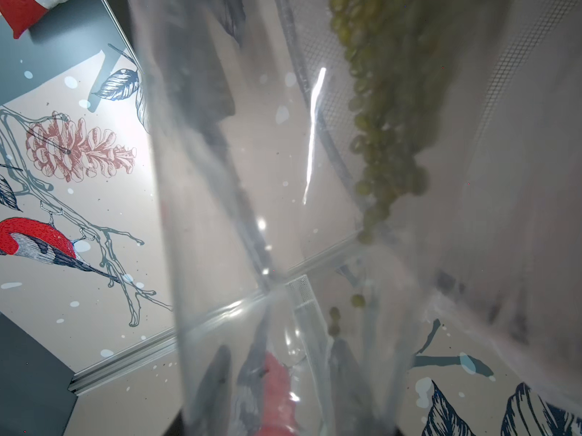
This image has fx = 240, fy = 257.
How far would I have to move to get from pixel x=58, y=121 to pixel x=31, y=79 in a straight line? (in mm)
~61 mm
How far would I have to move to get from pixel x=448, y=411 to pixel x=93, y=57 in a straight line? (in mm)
~734 mm
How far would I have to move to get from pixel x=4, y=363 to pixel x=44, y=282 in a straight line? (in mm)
~183 mm
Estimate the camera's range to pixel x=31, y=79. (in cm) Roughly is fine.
~35 cm
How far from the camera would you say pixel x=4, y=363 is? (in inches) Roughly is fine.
~19 in
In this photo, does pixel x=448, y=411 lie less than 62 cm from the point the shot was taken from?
yes
